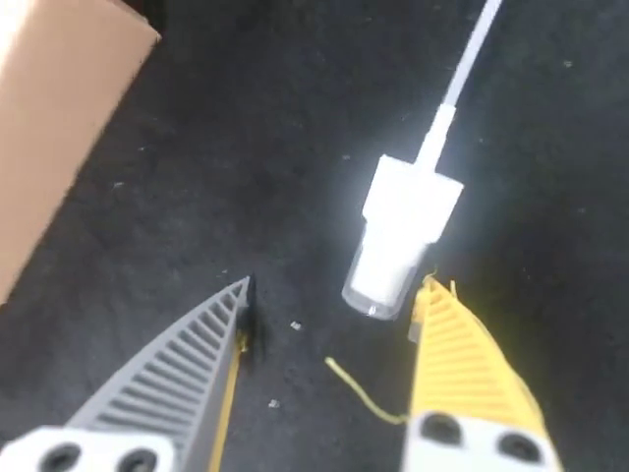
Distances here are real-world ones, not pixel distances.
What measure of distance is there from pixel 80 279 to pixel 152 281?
26mm

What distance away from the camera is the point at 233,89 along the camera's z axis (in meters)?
0.14

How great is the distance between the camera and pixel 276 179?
142 mm

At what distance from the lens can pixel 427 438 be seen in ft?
0.25

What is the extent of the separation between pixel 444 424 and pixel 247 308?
0.06 metres

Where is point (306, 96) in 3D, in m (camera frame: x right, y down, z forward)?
(0.001, -0.041, 0.138)

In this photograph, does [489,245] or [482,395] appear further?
[489,245]

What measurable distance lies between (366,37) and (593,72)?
0.216 feet

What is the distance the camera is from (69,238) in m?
0.15

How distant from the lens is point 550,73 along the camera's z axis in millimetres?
130

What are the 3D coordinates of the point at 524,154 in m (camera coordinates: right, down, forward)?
(0.066, -0.022, 0.134)

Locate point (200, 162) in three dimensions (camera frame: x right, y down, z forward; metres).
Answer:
(-0.033, -0.021, 0.144)

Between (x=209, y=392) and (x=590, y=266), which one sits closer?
(x=209, y=392)

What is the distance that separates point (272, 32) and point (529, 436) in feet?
0.40

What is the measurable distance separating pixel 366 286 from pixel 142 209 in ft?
0.25

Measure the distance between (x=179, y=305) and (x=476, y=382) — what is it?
0.10 m

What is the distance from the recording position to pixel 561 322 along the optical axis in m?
0.14

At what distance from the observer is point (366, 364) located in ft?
0.49

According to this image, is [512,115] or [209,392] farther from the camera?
[512,115]

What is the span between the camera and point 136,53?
0.447 feet

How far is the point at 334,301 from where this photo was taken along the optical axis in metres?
0.15
